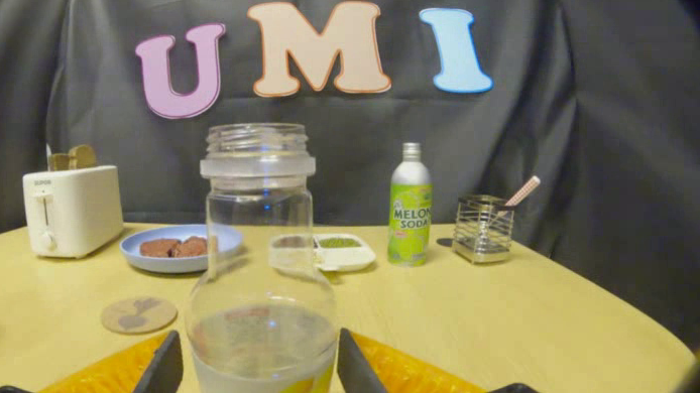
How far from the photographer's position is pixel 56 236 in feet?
1.247

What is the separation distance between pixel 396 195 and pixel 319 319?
14.22 inches

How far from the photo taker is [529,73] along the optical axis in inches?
29.54

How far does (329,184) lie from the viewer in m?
0.835

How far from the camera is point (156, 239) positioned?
0.510 metres

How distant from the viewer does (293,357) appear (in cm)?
10.0

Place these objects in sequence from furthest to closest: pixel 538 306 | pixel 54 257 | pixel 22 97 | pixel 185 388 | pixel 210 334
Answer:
pixel 22 97
pixel 54 257
pixel 538 306
pixel 185 388
pixel 210 334

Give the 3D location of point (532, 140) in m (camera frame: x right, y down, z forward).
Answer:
(0.497, -0.170, 0.779)

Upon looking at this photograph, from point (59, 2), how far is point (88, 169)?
106.7 cm

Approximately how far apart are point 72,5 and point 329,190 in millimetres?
1303

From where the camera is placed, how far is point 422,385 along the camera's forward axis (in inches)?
3.77

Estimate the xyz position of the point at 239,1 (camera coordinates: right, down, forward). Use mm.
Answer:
(-267, -638, 739)

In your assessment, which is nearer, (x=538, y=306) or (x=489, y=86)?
(x=538, y=306)

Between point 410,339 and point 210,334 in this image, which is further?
point 410,339

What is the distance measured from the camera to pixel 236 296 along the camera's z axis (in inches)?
3.99

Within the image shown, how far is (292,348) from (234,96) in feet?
2.754

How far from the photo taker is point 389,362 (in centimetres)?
11.4

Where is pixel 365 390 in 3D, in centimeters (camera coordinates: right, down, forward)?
(1.0, 7.9, 9.9)

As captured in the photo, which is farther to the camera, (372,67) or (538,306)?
(372,67)

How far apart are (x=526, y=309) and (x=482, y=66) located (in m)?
0.705

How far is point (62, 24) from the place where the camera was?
0.728 metres

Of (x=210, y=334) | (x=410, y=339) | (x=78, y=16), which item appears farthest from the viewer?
(x=78, y=16)

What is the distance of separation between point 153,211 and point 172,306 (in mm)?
709
